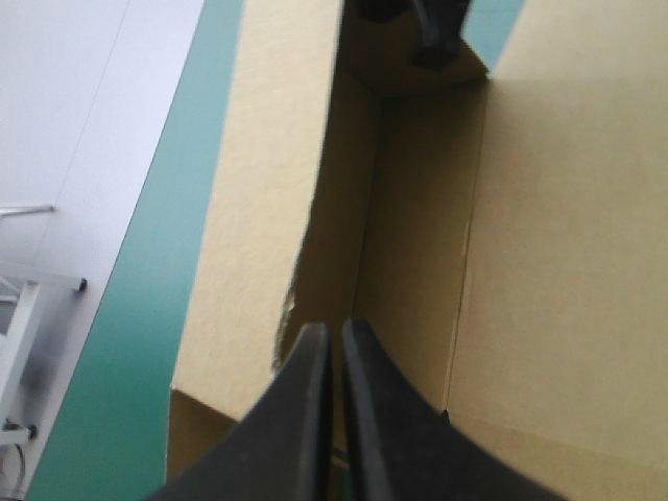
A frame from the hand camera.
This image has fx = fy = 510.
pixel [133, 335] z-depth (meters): 0.6
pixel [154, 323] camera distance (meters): 0.6
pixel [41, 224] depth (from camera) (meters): 2.0
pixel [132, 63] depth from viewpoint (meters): 2.0
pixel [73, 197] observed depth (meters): 1.9
